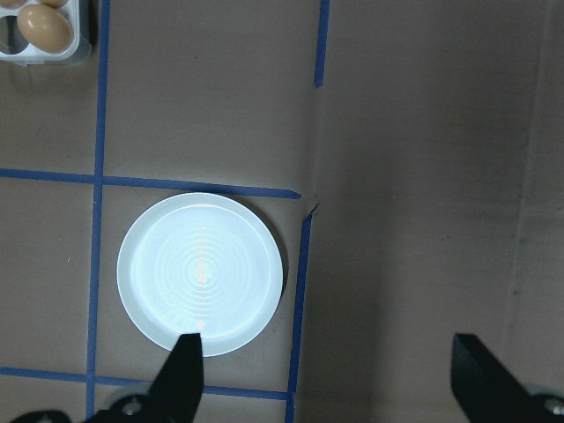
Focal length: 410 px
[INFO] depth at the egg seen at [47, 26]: 39.2 centimetres
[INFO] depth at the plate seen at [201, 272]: 46.2 centimetres
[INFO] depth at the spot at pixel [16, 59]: 42.2 centimetres
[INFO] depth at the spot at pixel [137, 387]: 47.9 centimetres
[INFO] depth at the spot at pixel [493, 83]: 43.7 centimetres
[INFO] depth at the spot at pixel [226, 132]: 45.1 centimetres
